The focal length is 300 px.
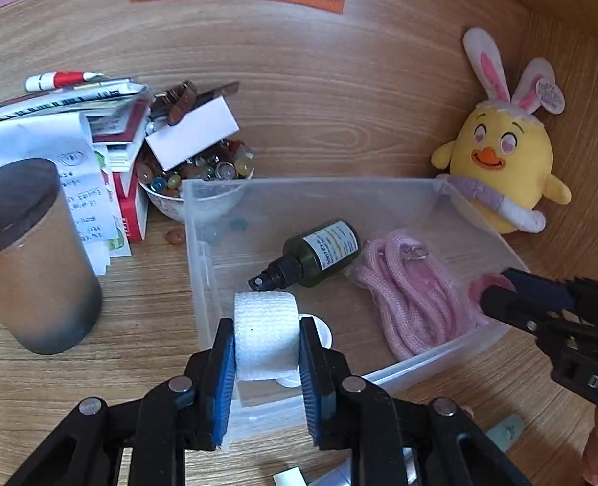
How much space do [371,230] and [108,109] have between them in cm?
24.9

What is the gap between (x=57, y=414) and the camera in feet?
0.400

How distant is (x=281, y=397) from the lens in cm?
17.3

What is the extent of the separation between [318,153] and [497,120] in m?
0.241

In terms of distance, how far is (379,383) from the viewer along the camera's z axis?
0.117 meters

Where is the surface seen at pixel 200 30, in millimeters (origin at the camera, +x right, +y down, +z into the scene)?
(-86, -202, 220)

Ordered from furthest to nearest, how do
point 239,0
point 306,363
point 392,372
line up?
point 239,0 → point 392,372 → point 306,363

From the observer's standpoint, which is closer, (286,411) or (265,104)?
(286,411)

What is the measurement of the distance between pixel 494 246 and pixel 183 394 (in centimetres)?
26.9

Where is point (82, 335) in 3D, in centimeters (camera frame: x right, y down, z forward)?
(-14.9, 6.4, 16.3)

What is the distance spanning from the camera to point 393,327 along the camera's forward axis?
20.9cm

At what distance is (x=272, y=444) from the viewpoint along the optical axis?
0.149m

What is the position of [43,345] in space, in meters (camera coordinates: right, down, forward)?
(-0.168, 0.068, 0.138)

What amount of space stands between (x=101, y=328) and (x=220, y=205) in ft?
0.430

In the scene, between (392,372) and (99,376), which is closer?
(392,372)

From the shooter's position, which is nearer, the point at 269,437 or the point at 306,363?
the point at 306,363

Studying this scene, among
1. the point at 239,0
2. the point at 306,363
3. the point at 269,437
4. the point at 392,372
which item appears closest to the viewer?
the point at 306,363

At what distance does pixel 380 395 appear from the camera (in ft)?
0.241

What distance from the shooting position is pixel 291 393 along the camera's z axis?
0.176m

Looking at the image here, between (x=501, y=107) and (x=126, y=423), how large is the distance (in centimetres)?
45.0

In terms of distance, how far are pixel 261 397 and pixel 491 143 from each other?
14.54 inches

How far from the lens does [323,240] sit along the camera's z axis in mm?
222

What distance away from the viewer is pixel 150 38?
0.680 ft
